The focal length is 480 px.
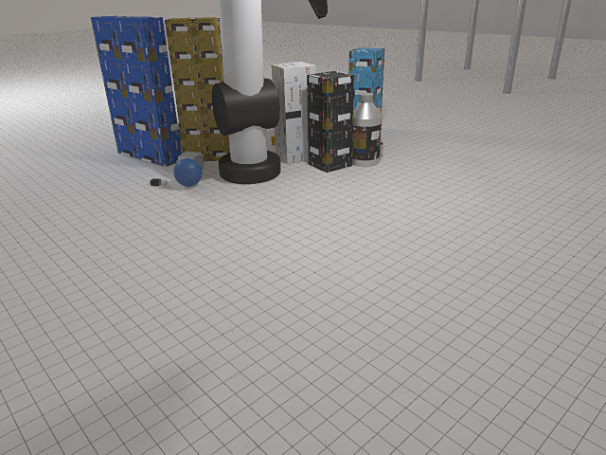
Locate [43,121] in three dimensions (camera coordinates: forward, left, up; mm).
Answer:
(1501, 810, 329)

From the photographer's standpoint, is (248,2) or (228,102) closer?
(248,2)

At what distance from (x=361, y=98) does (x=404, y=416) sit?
730 millimetres

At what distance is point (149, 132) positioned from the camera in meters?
1.08

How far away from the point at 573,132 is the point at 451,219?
686 mm

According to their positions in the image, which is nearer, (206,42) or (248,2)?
(248,2)

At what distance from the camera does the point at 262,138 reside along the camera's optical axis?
39.04 inches

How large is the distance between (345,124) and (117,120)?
0.54 m

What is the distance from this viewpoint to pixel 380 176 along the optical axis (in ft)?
3.32

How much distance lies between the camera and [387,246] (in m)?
0.74

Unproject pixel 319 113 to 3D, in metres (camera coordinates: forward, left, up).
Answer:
(1.000, -0.034, 0.237)

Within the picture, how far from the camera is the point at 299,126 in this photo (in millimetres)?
1069

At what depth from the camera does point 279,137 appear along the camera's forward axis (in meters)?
1.10

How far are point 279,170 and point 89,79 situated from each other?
1.59 metres

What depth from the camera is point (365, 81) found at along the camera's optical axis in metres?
1.23

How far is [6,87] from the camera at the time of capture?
6.720 ft

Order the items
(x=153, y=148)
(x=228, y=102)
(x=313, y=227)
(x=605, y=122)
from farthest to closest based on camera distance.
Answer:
1. (x=605, y=122)
2. (x=153, y=148)
3. (x=228, y=102)
4. (x=313, y=227)
